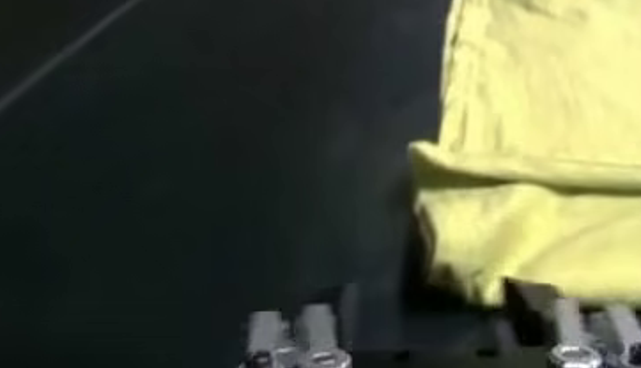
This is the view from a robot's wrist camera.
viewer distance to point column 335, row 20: 0.475 meters
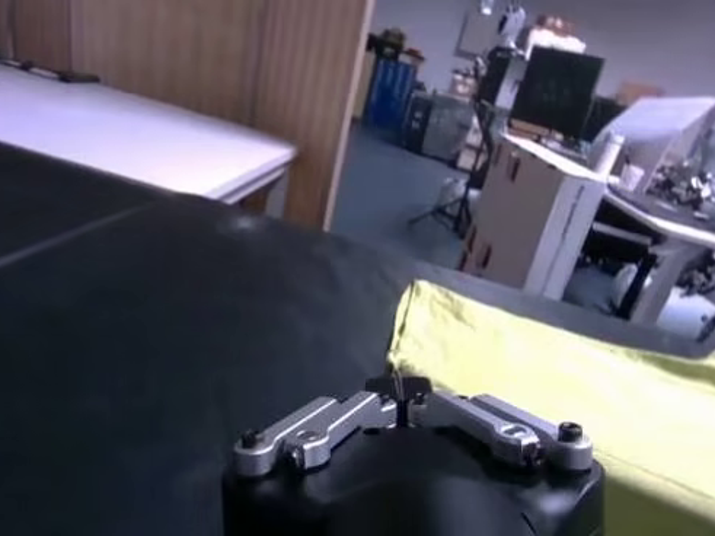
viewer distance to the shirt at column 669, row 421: 0.409 meters
